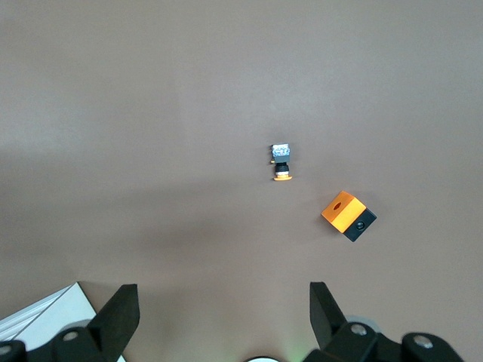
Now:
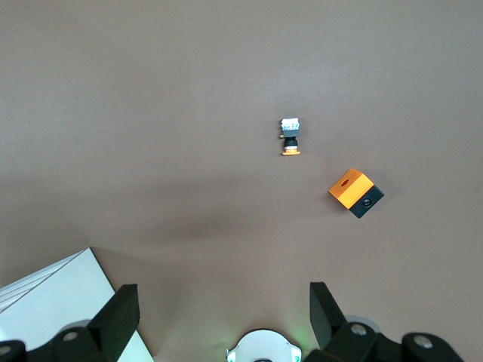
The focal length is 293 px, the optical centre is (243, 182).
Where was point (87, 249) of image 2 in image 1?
[75, 284]
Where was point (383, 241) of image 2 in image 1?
[377, 262]
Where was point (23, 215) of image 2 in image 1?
[5, 250]
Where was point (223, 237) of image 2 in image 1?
[217, 265]
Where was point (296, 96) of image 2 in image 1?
[285, 122]
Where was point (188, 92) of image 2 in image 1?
[176, 120]
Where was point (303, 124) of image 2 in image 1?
[293, 149]
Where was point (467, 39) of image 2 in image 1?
[447, 64]
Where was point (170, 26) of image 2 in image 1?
[156, 55]
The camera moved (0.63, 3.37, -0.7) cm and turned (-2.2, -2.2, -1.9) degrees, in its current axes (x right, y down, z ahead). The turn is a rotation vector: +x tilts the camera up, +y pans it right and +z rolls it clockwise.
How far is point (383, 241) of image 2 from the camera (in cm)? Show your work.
Same point in image 1: (377, 262)
Lens distortion: small
With the camera's turn undone = (377, 262) rotated by (2.2, 2.2, 1.9) degrees = (387, 256)
Disparity in y = 256 - 241 = 15 px
Pixels from centre = 256 - 182 = 74 px
Depth = (focal length * move down - pixels from centre * move ahead) / disparity = (293 * 3.37 - 74 * (-0.7)) / 15 = (987.41 - (-51.8)) / 15 = 1039.21 / 15 = 69.3 cm
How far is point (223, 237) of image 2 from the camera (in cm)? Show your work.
Same point in image 1: (217, 265)
Lens distortion: small
With the camera's turn undone = (217, 265) rotated by (2.2, 2.2, 1.9) degrees = (226, 252)
Disparity in y = 252 - 237 = 15 px
Pixels from centre = 252 - 182 = 70 px
Depth = (focal length * move down - pixels from centre * move ahead) / disparity = (293 * 3.37 - 70 * (-0.7)) / 15 = (987.41 - (-49)) / 15 = 1036.41 / 15 = 69.1 cm
